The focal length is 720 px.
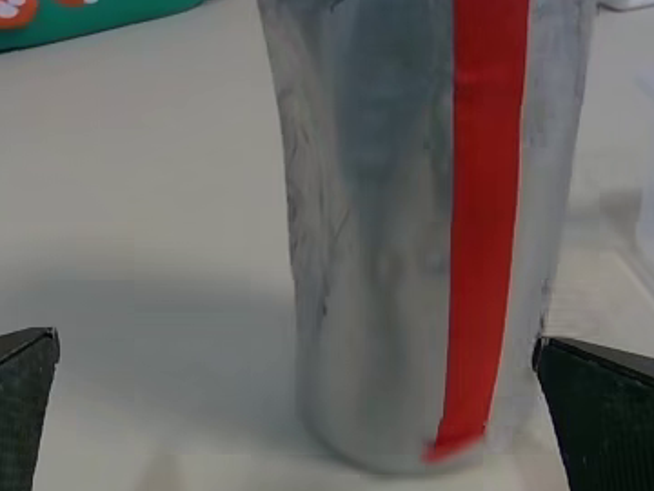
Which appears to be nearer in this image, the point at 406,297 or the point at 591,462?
the point at 591,462

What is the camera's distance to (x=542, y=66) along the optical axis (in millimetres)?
106

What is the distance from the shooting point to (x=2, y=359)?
80 mm

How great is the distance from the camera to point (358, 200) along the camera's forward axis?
114mm

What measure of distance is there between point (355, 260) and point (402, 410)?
0.104 ft

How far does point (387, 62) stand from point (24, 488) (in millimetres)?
74

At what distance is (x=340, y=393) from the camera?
0.451ft

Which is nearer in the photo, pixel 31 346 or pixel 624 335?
pixel 31 346

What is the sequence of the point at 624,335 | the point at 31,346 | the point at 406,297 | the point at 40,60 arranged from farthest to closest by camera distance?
the point at 40,60 > the point at 624,335 > the point at 406,297 > the point at 31,346

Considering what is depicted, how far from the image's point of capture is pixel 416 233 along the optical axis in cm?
11.4

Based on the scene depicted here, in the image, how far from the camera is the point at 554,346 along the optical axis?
10.4 cm

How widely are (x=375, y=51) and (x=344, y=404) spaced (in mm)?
68

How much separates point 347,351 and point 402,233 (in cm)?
2.9

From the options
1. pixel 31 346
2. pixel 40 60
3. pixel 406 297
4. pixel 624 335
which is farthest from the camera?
pixel 40 60

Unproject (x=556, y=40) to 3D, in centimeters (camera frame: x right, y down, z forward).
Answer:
(3.1, -2.8, 10.5)

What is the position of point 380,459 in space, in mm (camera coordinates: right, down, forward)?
(10, 41, 135)

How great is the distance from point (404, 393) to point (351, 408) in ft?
0.040

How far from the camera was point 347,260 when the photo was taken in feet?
0.398

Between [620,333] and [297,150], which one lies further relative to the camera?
[620,333]

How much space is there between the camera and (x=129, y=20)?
454mm

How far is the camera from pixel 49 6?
425mm

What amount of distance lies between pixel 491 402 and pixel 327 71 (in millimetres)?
67

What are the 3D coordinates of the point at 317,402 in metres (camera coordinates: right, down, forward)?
(-0.002, 0.032, 0.144)
